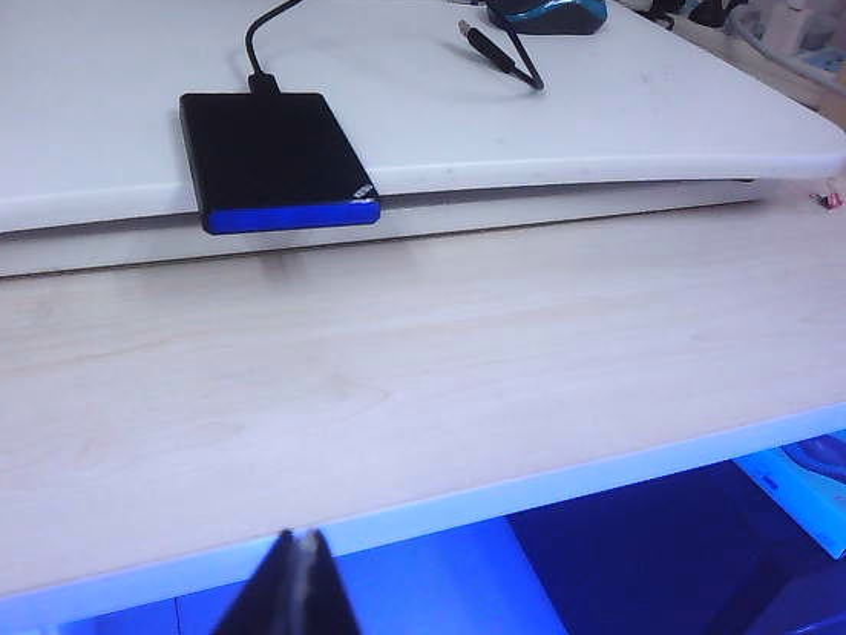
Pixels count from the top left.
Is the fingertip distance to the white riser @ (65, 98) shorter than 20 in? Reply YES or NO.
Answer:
YES
